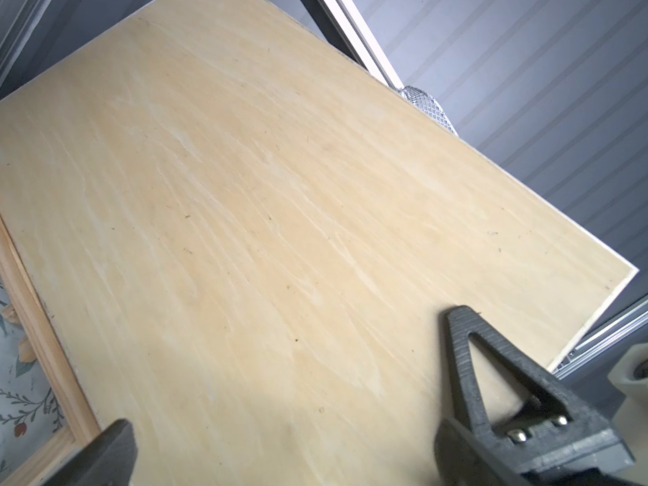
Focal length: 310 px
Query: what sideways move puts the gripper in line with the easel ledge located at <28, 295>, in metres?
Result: left: 0.181 m
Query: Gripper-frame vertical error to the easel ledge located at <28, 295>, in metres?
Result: down: 0.032 m
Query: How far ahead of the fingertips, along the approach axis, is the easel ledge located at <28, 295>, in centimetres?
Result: 12.3 cm
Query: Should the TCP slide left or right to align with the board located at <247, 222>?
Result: left
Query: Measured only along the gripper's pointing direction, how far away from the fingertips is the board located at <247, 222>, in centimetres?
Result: 13.7 cm
